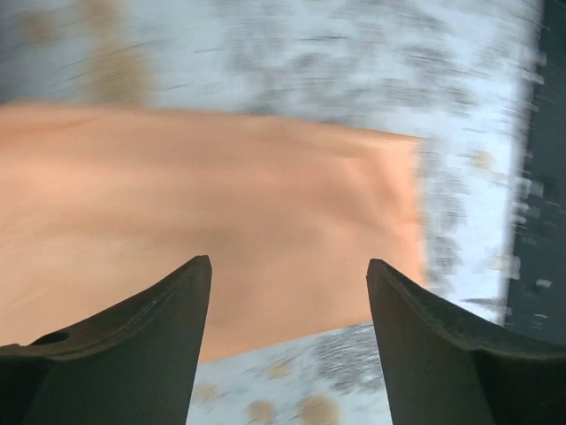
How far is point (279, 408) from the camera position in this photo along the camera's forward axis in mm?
265

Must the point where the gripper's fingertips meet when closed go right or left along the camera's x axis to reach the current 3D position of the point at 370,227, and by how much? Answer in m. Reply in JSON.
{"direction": "right", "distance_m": 0.050}

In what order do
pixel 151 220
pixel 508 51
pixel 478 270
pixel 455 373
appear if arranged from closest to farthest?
1. pixel 455 373
2. pixel 508 51
3. pixel 478 270
4. pixel 151 220

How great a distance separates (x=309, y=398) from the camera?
0.856 ft

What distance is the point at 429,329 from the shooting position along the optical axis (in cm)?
8.1

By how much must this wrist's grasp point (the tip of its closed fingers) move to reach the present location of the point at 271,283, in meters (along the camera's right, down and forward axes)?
(-0.011, 0.026, 0.098)

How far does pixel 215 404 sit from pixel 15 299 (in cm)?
15.6

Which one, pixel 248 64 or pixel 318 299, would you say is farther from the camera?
pixel 318 299

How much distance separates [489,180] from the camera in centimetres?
21.7

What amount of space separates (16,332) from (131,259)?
0.102 m

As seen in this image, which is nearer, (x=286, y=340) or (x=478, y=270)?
(x=478, y=270)

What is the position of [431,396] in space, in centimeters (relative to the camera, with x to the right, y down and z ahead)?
(3.2, 4.0, 8.0)

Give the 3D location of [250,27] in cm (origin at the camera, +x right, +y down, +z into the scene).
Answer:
(-1.8, -10.5, 21.8)

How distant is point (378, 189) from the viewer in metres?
0.223

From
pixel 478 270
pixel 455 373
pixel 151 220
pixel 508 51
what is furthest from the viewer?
pixel 151 220

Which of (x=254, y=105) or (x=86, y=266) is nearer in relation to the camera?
(x=254, y=105)

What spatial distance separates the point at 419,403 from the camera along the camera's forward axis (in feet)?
0.286

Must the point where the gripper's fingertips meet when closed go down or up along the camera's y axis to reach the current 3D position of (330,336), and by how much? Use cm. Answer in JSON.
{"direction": "down", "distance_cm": 6.2}

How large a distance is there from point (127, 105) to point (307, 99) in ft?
0.361

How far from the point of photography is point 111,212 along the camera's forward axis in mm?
249

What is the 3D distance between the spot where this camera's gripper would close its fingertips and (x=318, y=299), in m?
0.105

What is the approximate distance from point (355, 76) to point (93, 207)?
183 mm

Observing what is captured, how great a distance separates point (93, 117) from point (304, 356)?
20.5 cm

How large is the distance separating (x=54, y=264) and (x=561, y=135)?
0.324 m

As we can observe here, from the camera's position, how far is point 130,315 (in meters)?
0.089

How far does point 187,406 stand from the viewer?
11.6 cm

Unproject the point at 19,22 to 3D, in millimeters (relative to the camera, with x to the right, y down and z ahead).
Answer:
(-159, -115, 235)
